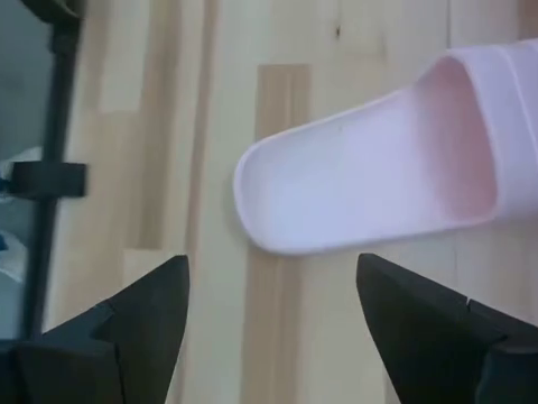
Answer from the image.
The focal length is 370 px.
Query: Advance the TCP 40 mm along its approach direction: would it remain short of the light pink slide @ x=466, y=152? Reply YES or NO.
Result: YES.
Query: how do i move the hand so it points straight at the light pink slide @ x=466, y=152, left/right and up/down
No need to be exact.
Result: 110 mm to the right / 14 mm up.
